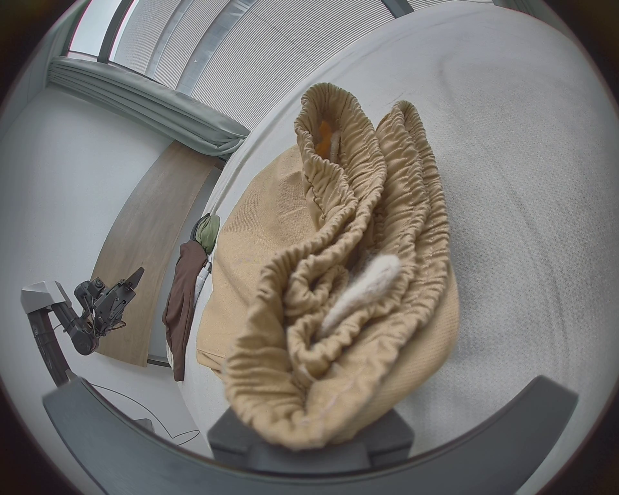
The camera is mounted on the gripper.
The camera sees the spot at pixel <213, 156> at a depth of 106 cm.
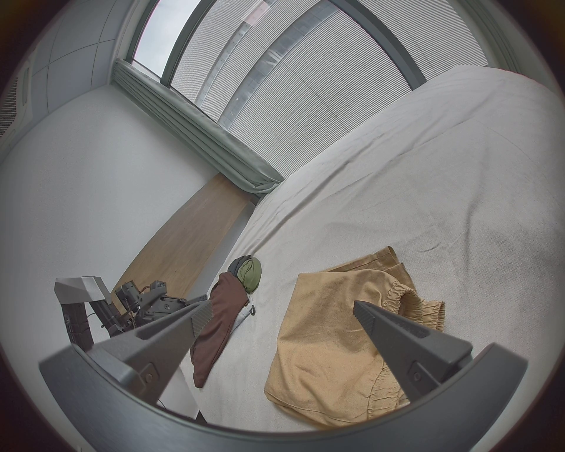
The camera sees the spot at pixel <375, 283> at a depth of 19 cm.
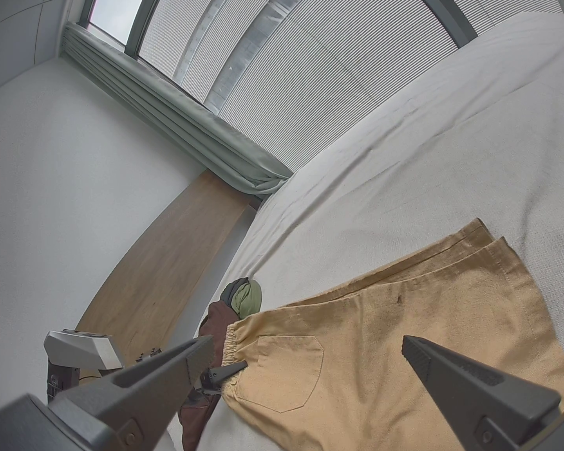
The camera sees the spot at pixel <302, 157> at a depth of 130 cm.
